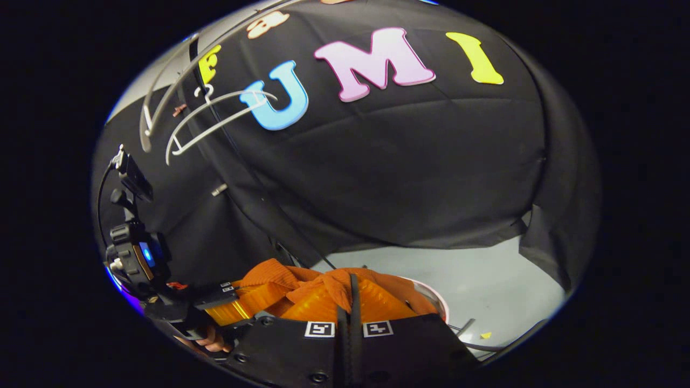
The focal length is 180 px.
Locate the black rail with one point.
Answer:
(197,70)

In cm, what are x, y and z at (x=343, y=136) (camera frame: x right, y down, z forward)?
(-1.2, -25.6, 59.5)

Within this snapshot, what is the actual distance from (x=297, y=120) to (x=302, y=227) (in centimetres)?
69.5

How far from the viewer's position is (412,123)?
50.3 centimetres

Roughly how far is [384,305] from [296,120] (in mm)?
688

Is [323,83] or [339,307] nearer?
[339,307]

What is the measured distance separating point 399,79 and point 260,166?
2.394 feet

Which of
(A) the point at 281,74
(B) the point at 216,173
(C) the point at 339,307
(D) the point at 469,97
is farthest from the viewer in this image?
(B) the point at 216,173

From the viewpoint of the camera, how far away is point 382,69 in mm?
396

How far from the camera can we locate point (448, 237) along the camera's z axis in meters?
0.824

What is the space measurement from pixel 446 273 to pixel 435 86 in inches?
39.90

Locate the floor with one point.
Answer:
(485, 285)

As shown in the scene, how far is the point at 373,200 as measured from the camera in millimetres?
756

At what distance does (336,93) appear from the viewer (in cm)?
49.1

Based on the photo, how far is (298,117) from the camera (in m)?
0.578

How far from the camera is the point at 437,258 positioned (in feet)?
2.864

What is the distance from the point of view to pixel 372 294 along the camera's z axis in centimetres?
10.5

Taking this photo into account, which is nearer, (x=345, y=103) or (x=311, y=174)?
(x=345, y=103)

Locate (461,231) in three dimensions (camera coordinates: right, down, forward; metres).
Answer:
(0.629, 0.209, 0.781)
